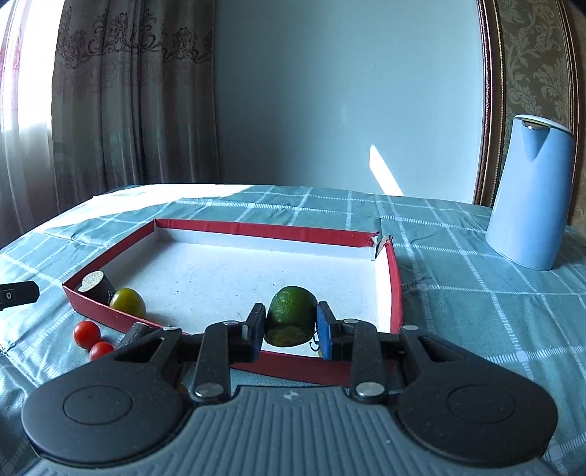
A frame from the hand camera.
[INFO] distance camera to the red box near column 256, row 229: 13.3 in
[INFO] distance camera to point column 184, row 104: 42.2 in
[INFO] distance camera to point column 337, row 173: 42.8 in
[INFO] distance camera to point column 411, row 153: 35.8 in
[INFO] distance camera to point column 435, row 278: 11.1 in
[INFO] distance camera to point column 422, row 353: 2.7 in
